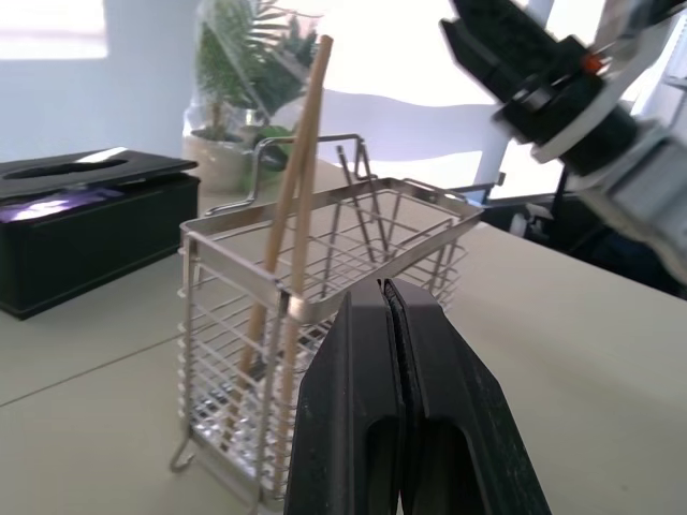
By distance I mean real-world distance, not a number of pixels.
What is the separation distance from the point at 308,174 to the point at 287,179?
11 mm

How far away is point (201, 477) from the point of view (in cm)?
23.8

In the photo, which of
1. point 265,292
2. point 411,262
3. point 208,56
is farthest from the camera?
point 208,56

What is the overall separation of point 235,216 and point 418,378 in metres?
0.160

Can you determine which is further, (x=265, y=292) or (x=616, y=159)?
(x=616, y=159)

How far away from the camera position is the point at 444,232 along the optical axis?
24.3cm

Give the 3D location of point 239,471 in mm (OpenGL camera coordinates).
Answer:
(-56, -116, -226)

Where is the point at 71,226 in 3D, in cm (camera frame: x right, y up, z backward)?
(-22.2, 2.5, -34.1)

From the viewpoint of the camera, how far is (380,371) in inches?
2.51

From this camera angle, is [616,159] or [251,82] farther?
[251,82]

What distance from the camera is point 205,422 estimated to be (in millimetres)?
235

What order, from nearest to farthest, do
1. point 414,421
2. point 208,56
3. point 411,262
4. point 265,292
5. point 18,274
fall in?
point 414,421, point 265,292, point 411,262, point 18,274, point 208,56

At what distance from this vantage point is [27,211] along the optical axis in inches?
12.97

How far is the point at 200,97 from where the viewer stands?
605mm

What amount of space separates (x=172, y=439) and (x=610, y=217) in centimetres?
30.8

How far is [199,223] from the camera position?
19.6 centimetres

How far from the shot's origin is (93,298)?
14.50 inches

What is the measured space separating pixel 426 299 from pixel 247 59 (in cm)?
55.5

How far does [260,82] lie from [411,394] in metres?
0.615

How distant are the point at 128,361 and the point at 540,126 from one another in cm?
31.8

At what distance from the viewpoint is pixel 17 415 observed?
25.4 cm

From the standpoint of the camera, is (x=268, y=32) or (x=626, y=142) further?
(x=268, y=32)

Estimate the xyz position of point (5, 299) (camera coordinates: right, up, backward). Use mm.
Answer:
(-267, -34, -329)
